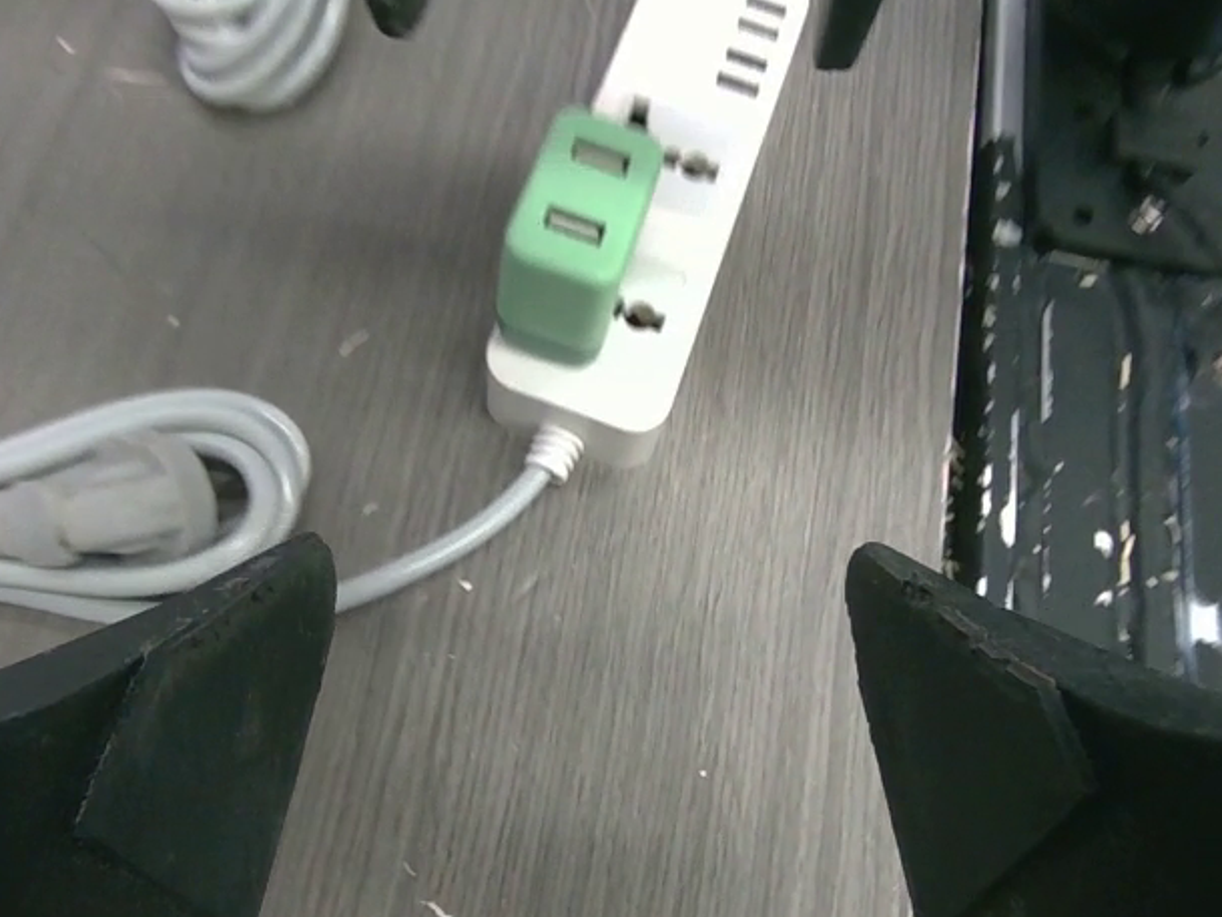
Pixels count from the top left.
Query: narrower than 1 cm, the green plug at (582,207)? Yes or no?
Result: No
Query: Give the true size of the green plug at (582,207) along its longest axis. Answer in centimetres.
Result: Roughly 5.5 cm
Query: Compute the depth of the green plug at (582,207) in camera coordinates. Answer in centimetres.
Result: Roughly 17.8 cm
